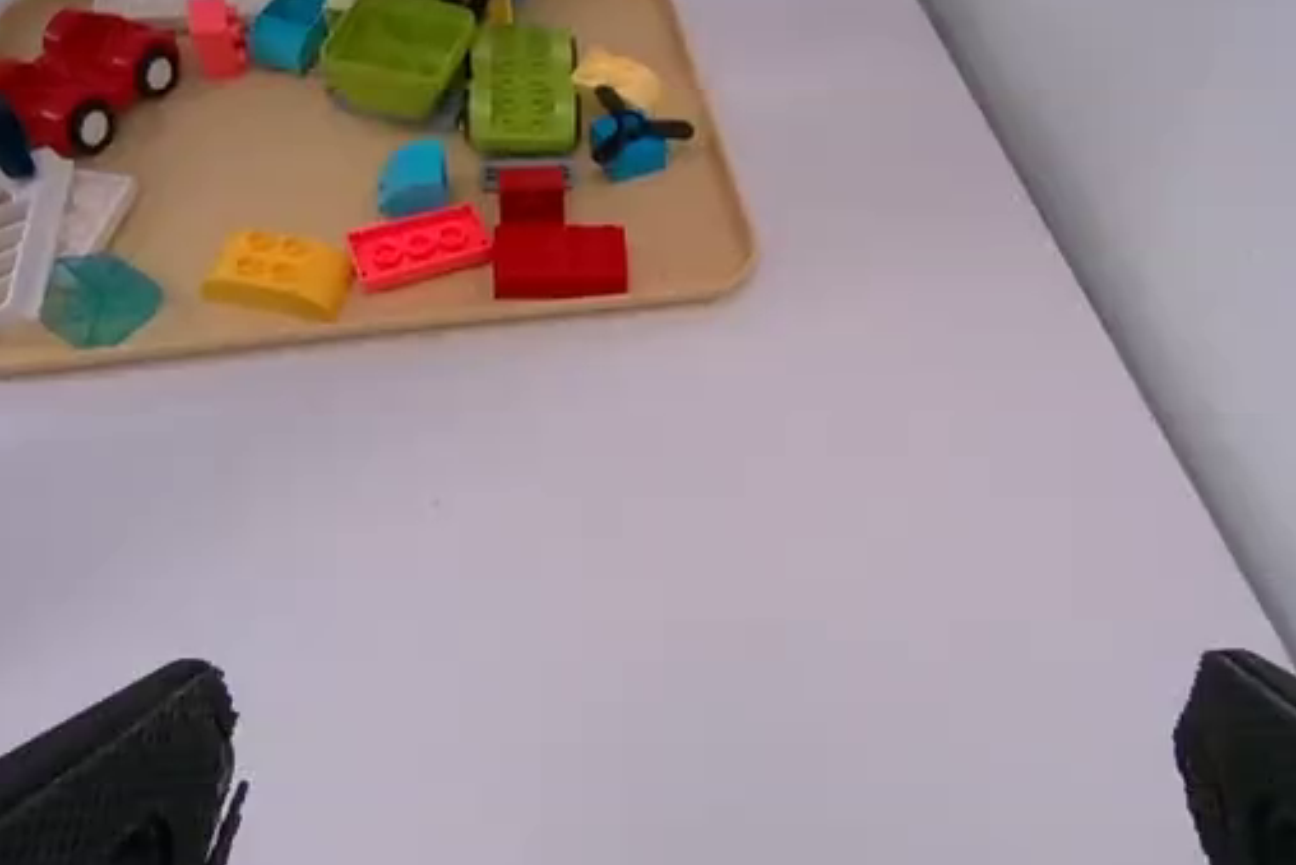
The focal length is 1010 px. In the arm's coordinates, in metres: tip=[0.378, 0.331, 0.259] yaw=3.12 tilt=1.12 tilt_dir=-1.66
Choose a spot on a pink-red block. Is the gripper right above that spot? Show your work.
Pink-red block: pixel (401, 251)
Going straight down, the gripper lands: below the picture
Error right in the picture ≈ -0.112 m
Error up in the picture ≈ 0.302 m
Picture right, in the arm's axes = (cos(yaw), sin(yaw)) = (cos(3.12), sin(3.12)) = (-1.000, 0.022)
Picture up, in the arm's axes = (-sin(yaw), cos(yaw)) = (-0.022, -1.000)
Move = error right * picture right + error up * picture up = -0.112 * (-1.000, 0.022) + 0.302 * (-0.022, -1.000) = (0.105, -0.304) m
New position = tip + move = (0.378, 0.331) + (0.105, -0.304) = (0.483, 0.027) m
Distance to move = sqrt(0.105^2 + (-0.304)^2) = 0.322 m
Lined up (within 0.02 m)? 0.322 >= 0.02, so no
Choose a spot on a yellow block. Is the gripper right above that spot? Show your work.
Yellow block: pixel (299, 276)
Going straight down, the gripper lands: below the picture
Error right in the picture ≈ -0.152 m
Error up in the picture ≈ 0.274 m
Picture right, in the arm's axes = (cos(yaw), sin(yaw)) = (cos(3.12), sin(3.12)) = (-1.000, 0.022)
Picture up, in the arm's axes = (-sin(yaw), cos(yaw)) = (-0.022, -1.000)
Move = error right * picture right + error up * picture up = -0.152 * (-1.000, 0.022) + 0.274 * (-0.022, -1.000) = (0.146, -0.277) m
New position = tip + move = (0.378, 0.331) + (0.146, -0.277) = (0.524, 0.054) m
Distance to move = sqrt(0.146^2 + (-0.277)^2) = 0.313 m
Lined up (within 0.02 m)? 0.313 >= 0.02, so no
